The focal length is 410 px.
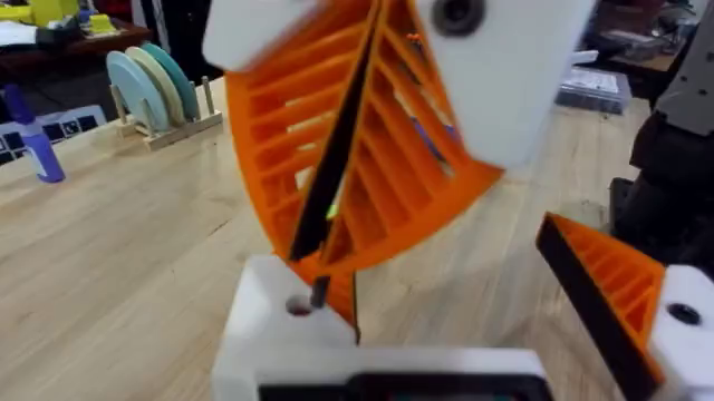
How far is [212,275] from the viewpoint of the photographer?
380mm

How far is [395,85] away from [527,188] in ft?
1.547

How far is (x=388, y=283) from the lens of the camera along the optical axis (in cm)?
38.4

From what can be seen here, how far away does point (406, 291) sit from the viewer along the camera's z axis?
378 millimetres

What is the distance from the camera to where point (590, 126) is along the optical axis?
702 millimetres

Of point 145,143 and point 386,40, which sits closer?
point 386,40

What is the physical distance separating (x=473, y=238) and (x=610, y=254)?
29.0cm

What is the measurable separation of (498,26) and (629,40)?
186.6 centimetres

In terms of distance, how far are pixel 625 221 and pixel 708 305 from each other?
34.1 centimetres

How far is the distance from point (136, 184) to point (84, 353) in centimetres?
23.8

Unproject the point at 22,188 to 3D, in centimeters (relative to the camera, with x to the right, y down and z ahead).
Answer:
(-39.0, -1.9, 47.8)

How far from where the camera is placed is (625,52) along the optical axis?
154.2 cm

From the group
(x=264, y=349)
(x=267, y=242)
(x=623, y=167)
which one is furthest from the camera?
(x=623, y=167)

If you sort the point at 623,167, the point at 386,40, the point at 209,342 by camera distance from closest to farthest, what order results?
the point at 386,40 < the point at 209,342 < the point at 623,167

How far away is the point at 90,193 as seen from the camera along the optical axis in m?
0.475

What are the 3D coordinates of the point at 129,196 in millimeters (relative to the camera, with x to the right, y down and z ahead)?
(-261, -9, 474)

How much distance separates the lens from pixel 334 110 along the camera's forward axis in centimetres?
12.5

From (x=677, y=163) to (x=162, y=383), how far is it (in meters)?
0.462

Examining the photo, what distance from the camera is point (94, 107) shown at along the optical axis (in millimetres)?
1390

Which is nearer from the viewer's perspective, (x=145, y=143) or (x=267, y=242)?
(x=267, y=242)

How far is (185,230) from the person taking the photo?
1.414 ft

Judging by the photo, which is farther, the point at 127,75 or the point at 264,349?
the point at 127,75

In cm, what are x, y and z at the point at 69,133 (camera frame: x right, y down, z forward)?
(-96.1, -24.2, 137.2)
